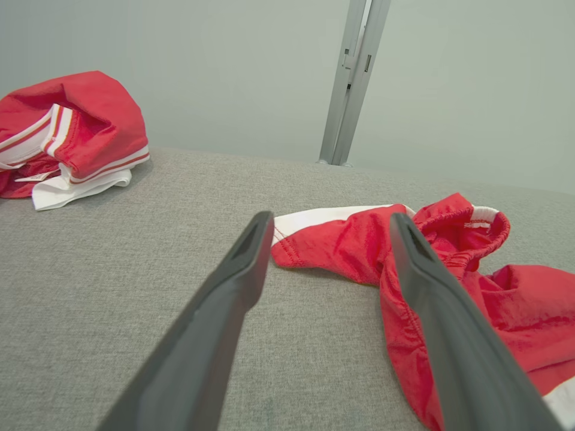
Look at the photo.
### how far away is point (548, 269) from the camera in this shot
about 8.3 inches

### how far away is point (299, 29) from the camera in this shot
about 22.6 inches

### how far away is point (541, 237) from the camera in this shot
about 13.1 inches

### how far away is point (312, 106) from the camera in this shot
about 26.1 inches

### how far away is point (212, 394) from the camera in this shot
about 2.5 inches

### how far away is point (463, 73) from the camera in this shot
about 24.5 inches

